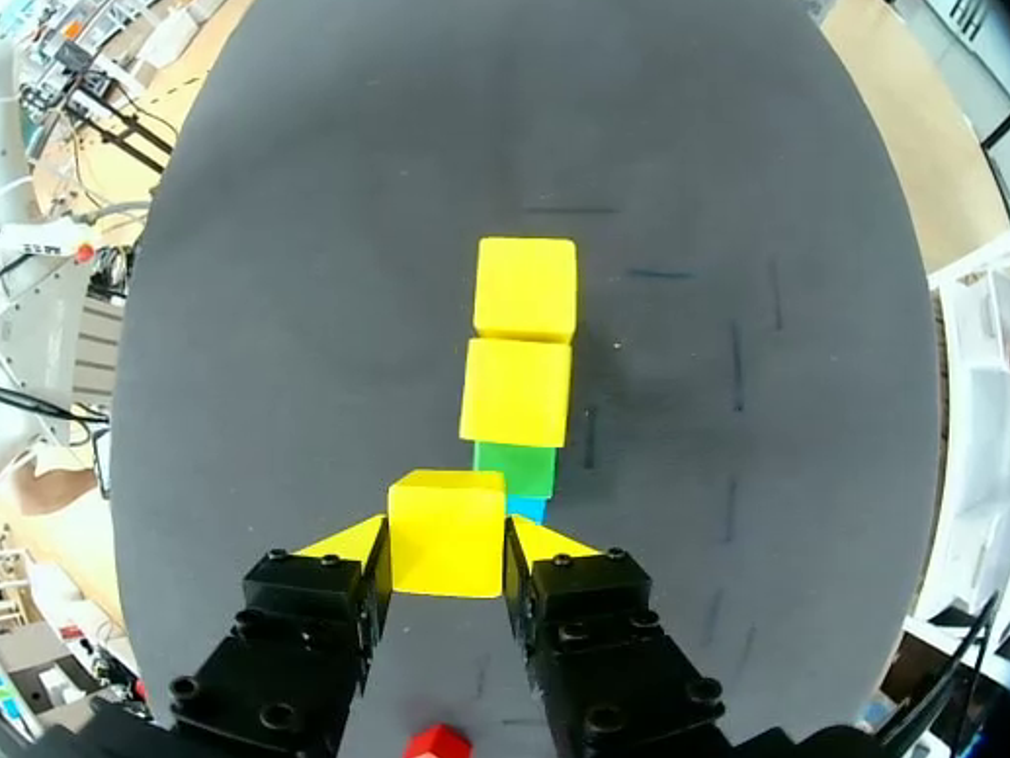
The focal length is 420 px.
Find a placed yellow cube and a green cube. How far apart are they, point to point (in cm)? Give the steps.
Placed yellow cube: at (446, 516), depth ≈ 9.5 cm
Green cube: at (530, 467), depth ≈ 14.0 cm
Difference across the image ≈ 2.7 cm
Depth difference = 14.0 - 9.5 = 4.5 cm
Distance = √(difference across the image² + depth difference²) = √(2.7² + 4.5²) = 5.2 cm
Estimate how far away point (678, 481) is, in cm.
18.4
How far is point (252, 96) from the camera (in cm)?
28.1
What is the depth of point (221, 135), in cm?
28.1
